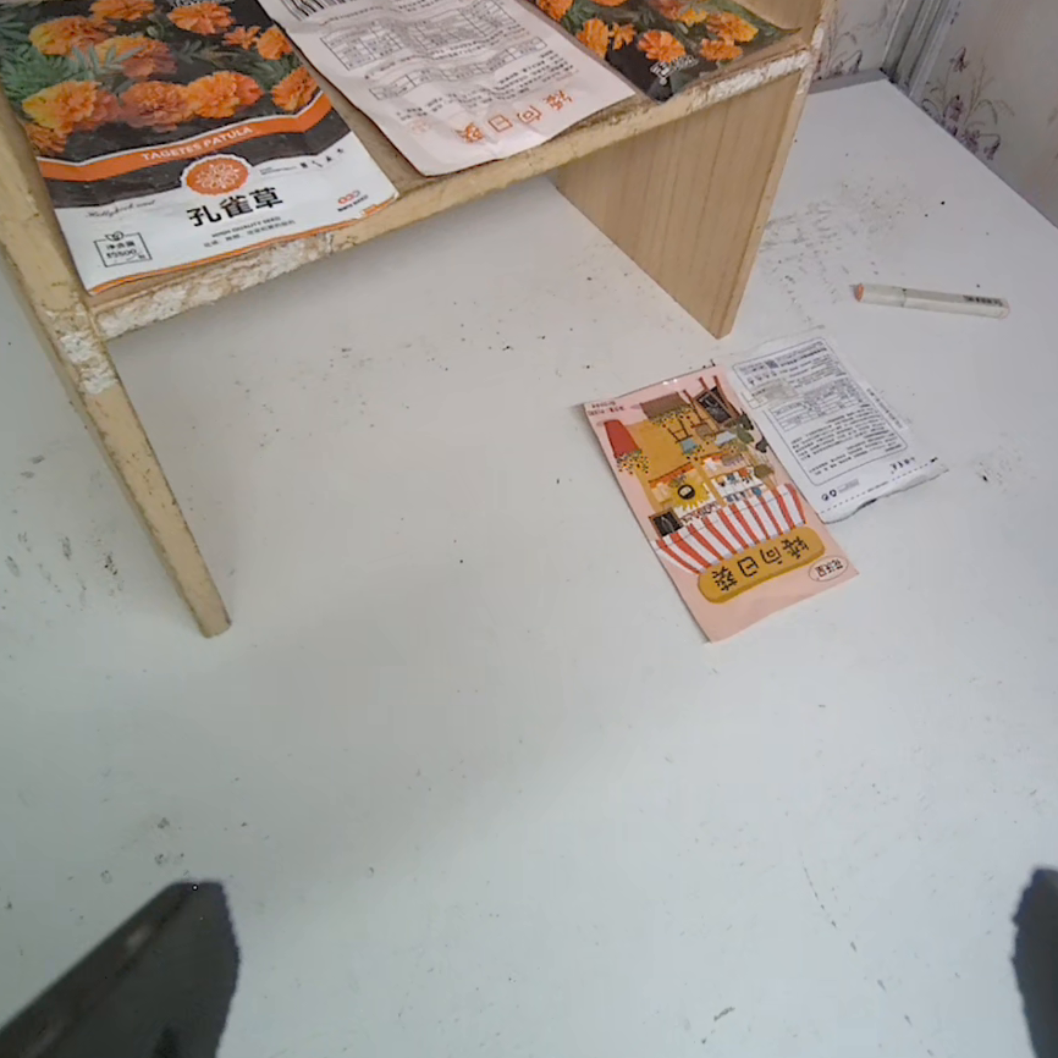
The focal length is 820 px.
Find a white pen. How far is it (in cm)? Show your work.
Location: (979, 304)
Edge pixels: (854, 291), (1008, 309)
Apparent span = √((1008 − 854)² + (309 − 291)²) = 155 px
Actual span ≈ 13.3 cm
Distance from the camera = focal length × actual span / apparent span = 820 × 13.3 / 155 = 70.4 cm
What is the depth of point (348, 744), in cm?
41.1
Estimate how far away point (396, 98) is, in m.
0.357
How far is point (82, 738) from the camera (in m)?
0.394
